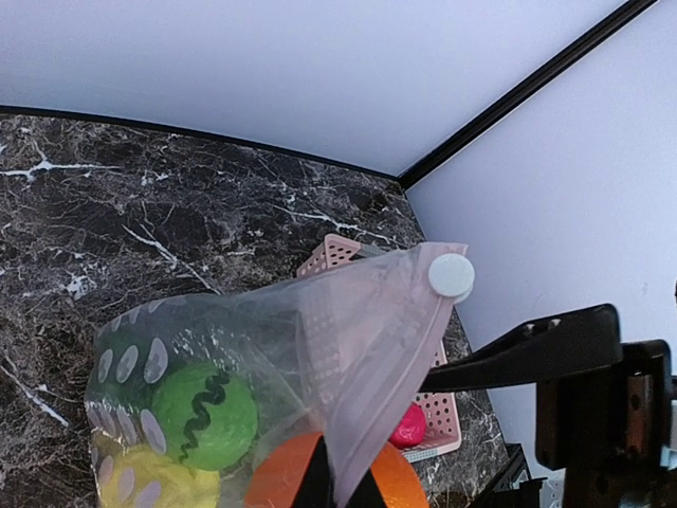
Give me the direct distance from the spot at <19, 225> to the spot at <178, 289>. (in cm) 20.1
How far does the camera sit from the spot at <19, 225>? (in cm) 29.0
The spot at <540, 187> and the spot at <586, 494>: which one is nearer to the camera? spot at <586, 494>
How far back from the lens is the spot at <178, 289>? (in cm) 39.0
